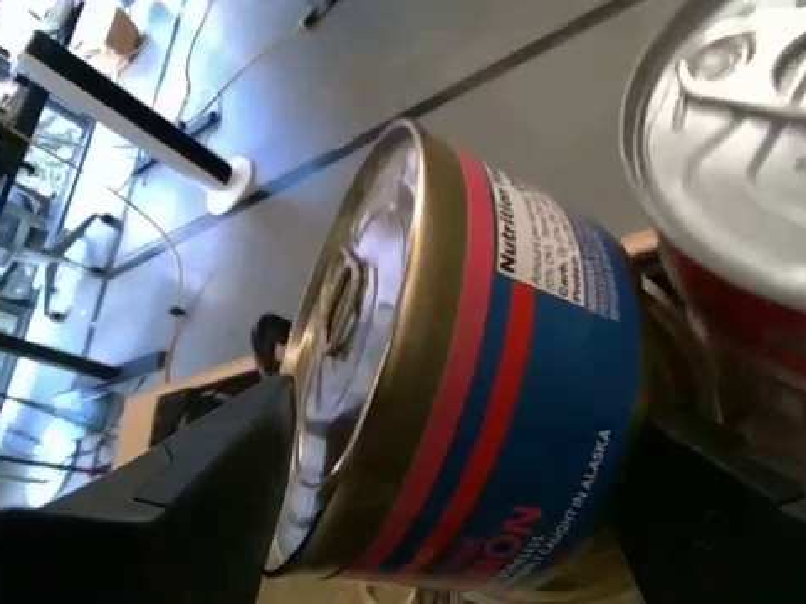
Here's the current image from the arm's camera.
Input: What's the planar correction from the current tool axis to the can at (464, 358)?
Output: right 0mm, then up 22mm
